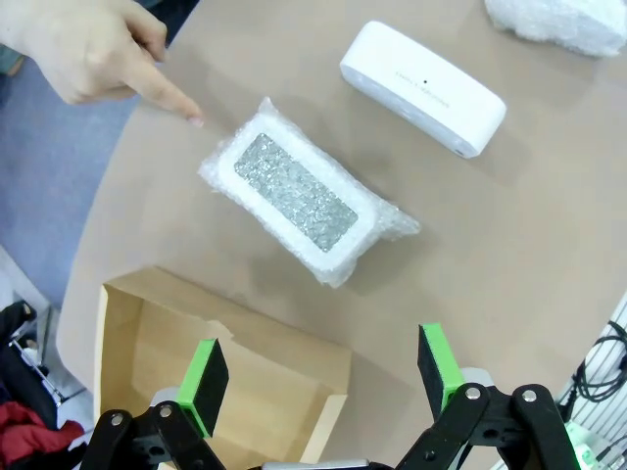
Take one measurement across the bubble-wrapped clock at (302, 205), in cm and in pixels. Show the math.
True size ≈ 7.8 cm
Edge pixels: (276, 236), (339, 164)
Apparent size = √((339 − 276)² + (236 − 164)²) = 96 px
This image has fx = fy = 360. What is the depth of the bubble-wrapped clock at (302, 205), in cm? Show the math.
Distance from the camera = focal length × true size / apparent size = 360 × 7.8 / 96 = 29.2 cm
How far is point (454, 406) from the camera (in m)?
0.090
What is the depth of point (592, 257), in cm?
30.1
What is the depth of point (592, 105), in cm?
28.0
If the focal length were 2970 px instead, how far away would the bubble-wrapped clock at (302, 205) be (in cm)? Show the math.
Distance from the camera = focal length × true size / apparent size = 2970 × 7.8 / 96 = 241.3 cm
